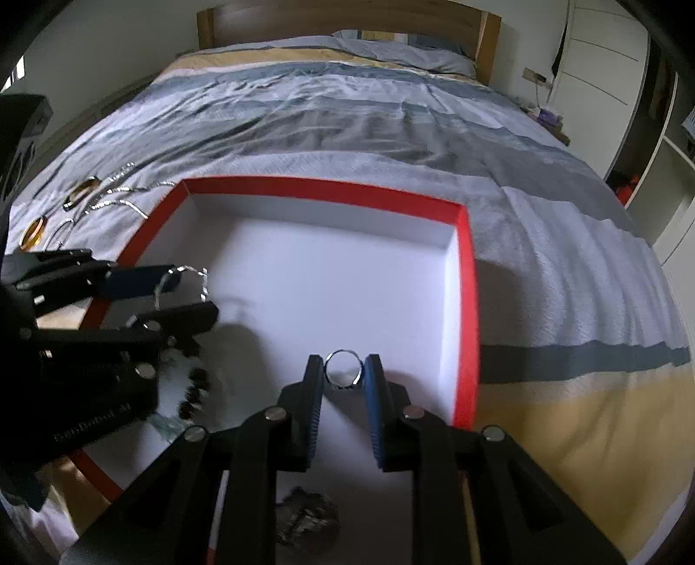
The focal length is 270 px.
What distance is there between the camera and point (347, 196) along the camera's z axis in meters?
0.16

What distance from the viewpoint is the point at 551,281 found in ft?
0.51

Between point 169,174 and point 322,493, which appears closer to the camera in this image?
point 322,493

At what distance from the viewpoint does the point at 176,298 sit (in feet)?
0.48

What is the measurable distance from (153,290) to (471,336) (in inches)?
6.81

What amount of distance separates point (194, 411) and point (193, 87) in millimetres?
1021

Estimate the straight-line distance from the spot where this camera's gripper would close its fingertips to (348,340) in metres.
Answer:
0.01

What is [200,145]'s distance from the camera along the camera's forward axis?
0.886 feet

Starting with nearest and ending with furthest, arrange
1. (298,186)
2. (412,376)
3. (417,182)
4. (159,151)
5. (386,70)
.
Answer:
(412,376) < (298,186) < (417,182) < (159,151) < (386,70)

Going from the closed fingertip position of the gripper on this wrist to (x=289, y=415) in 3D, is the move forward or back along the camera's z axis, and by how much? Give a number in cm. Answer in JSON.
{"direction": "back", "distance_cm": 5.6}

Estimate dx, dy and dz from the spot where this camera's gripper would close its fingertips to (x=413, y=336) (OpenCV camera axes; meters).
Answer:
(0.036, -0.013, 0.009)

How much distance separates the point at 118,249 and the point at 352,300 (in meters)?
0.21

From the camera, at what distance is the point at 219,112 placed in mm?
359

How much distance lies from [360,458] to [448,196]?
202mm

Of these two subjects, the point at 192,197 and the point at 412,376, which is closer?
the point at 412,376

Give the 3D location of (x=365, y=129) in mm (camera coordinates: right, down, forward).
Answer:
(27, -201, 284)

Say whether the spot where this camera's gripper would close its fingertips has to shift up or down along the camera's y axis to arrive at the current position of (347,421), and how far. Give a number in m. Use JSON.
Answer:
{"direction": "down", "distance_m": 0.024}

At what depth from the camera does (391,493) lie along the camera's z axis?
0.309 feet

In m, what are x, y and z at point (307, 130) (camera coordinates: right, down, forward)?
(-0.044, -0.197, 0.280)

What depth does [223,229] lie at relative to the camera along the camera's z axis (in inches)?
7.00

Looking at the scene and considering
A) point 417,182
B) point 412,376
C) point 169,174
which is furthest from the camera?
point 169,174

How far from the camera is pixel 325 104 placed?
0.36 meters

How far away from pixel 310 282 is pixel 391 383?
0.08 metres

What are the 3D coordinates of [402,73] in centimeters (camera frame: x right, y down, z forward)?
(20.2, -75.9, 67.6)

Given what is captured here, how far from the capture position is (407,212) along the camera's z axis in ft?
0.51

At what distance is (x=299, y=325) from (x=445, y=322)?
0.264ft

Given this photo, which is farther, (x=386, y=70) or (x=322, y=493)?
(x=386, y=70)
